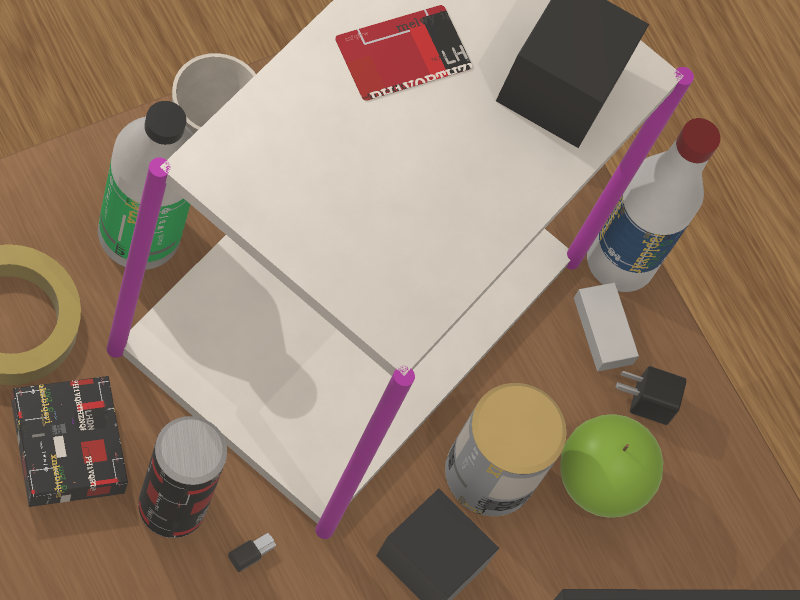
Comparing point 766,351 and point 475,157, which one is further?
point 766,351

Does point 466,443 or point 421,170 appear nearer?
point 421,170

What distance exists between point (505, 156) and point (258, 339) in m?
0.34

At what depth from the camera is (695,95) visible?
311.4 cm

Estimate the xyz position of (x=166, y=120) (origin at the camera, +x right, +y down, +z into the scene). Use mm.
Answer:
(-173, -133, 1961)

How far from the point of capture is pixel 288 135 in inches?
72.02

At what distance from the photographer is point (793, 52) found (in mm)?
3163

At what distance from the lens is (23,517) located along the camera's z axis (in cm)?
203.1

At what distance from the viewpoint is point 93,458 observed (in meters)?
2.03

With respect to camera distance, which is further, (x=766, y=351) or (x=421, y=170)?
(x=766, y=351)

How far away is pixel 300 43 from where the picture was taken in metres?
1.86

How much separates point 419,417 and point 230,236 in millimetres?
360

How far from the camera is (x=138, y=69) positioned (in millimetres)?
2989

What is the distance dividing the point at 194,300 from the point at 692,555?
0.45 m

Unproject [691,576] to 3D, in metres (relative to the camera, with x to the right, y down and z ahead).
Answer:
(0.233, 0.221, 2.116)

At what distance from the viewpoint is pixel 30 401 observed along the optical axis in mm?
2039

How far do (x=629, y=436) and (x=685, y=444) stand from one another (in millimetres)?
103
